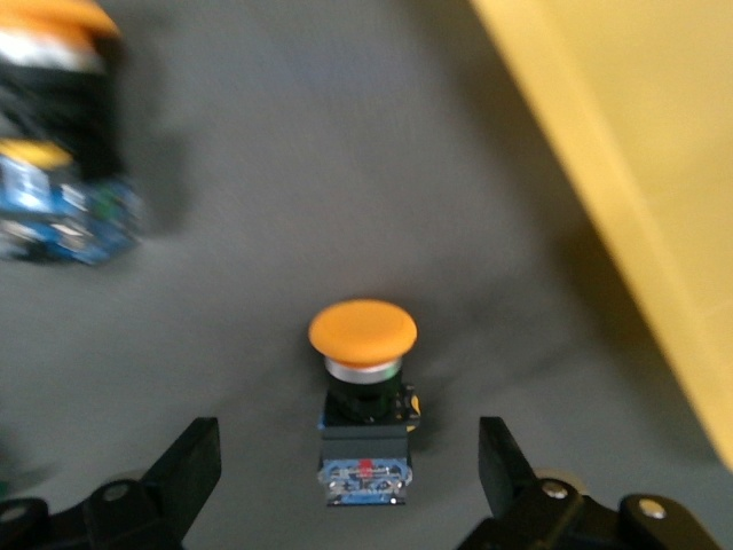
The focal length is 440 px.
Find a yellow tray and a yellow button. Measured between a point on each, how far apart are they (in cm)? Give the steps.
Yellow tray: at (624, 80), depth ≈ 15.6 cm
Yellow button: at (360, 332), depth ≈ 16.3 cm
Offset in the image plane ≈ 13.0 cm
Depth offset = 16.3 − 15.6 = 0.7 cm
Distance = √(offset in the image plane² + depth offset²) = √(13.0² + 0.7²) = 13.0 cm
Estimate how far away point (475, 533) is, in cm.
8.3
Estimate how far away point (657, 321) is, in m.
0.153
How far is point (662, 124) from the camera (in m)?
0.161
